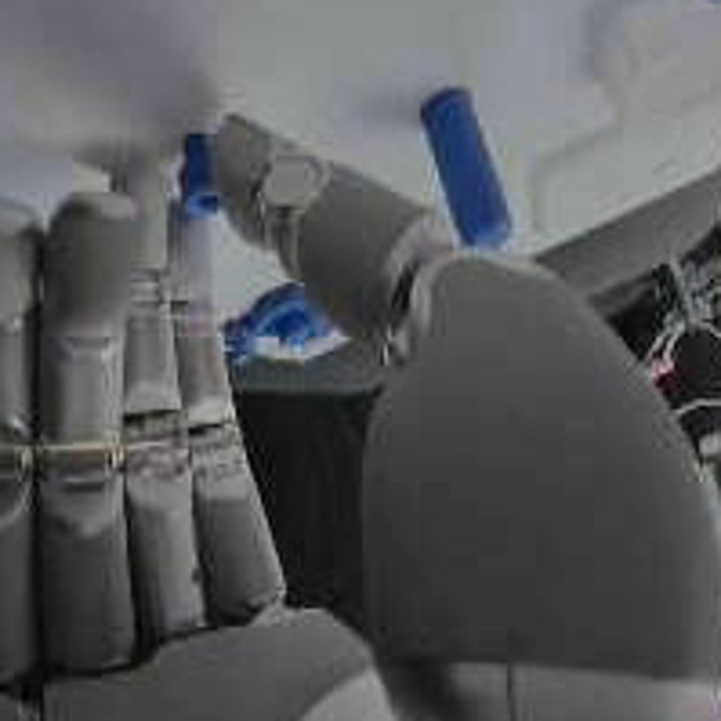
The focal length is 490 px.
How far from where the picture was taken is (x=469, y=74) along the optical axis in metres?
0.145

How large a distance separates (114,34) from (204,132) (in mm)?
40

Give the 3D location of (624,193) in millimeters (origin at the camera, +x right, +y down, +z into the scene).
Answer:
(186, -90, 309)

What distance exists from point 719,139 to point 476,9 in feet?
0.856

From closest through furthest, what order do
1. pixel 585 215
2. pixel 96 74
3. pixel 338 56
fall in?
pixel 96 74 < pixel 338 56 < pixel 585 215

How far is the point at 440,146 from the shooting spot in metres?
0.139

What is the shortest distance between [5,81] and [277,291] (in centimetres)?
18.8

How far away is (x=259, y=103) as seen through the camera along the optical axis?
0.406ft

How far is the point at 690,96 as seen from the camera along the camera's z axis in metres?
0.197

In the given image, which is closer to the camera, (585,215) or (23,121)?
(23,121)

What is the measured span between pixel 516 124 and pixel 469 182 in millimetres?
69

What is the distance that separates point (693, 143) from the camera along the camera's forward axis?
256 millimetres

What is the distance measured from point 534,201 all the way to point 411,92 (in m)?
0.143

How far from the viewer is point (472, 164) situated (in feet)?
0.442

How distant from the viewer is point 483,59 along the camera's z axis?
5.53 inches

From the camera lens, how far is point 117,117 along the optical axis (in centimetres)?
10.6

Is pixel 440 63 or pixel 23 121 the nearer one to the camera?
pixel 23 121

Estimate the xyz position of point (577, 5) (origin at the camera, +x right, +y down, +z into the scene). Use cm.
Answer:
(7.0, -8.6, 12.9)

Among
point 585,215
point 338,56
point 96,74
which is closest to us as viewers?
point 96,74

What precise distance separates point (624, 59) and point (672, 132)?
98mm

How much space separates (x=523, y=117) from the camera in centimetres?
18.0

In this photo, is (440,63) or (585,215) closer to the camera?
(440,63)

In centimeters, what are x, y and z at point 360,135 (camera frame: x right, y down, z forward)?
(0.1, -5.9, 15.5)
